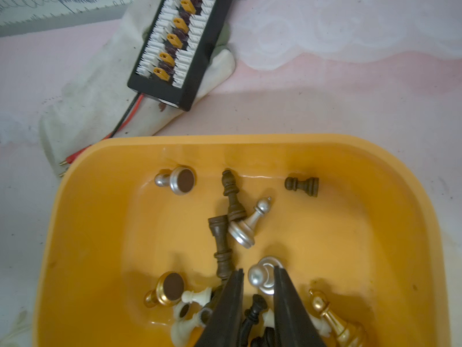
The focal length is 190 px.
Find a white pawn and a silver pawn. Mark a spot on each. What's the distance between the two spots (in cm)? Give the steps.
White pawn: pixel (190, 297), depth ≈ 16.2 cm
Silver pawn: pixel (242, 229), depth ≈ 15.2 cm
Gap across the image ≈ 7.1 cm
Depth gap = 16.2 - 15.2 = 1.0 cm
Distance = √(gap across the image² + depth gap²) = √(7.1² + 1.0²) = 7.2 cm
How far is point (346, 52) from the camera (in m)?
0.178
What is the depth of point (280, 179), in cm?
17.0
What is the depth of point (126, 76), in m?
0.214
